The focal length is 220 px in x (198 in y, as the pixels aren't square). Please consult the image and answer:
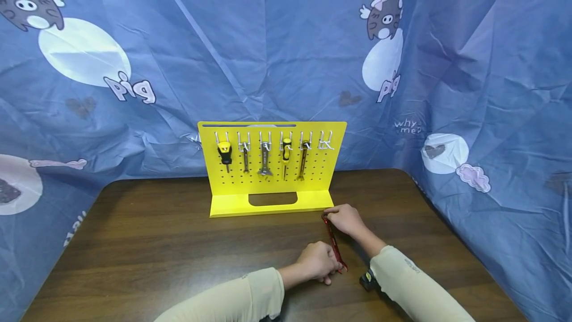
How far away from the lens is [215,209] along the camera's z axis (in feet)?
2.062

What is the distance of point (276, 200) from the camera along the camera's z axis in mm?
682

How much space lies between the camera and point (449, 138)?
1.946 feet

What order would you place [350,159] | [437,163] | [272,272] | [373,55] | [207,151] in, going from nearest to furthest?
1. [272,272]
2. [373,55]
3. [207,151]
4. [437,163]
5. [350,159]

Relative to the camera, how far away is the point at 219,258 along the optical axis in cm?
53.0

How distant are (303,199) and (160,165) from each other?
420 mm

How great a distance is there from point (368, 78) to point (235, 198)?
0.497 metres

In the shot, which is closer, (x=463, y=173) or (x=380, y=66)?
(x=380, y=66)

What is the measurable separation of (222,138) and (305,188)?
0.310m

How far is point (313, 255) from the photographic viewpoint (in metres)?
0.485

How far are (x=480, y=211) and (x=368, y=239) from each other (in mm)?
301

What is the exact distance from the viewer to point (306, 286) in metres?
0.497

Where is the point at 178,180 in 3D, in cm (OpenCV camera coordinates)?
(-34.3, 6.6, 70.1)

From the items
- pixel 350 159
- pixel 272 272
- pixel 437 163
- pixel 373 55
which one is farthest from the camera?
pixel 350 159

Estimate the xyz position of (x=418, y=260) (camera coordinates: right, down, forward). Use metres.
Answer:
(0.327, 0.277, 0.566)

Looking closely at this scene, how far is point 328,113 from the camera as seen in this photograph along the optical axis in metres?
0.586

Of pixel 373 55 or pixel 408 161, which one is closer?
pixel 373 55

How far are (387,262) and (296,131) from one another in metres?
0.370

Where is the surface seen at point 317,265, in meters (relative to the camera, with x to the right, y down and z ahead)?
(0.060, 0.235, 0.458)

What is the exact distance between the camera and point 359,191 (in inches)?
29.25

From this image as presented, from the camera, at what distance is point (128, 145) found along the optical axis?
1.902 ft

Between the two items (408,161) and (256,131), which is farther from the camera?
(408,161)

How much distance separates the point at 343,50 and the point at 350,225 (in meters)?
0.432
